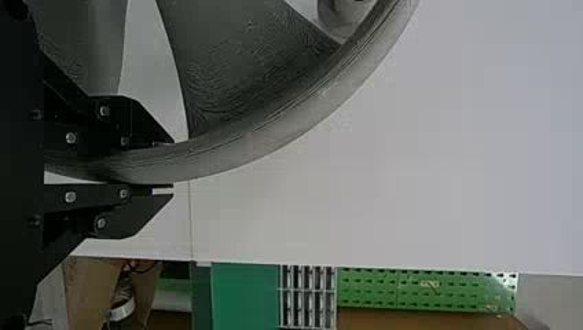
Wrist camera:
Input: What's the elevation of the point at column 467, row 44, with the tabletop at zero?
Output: 0 millimetres.
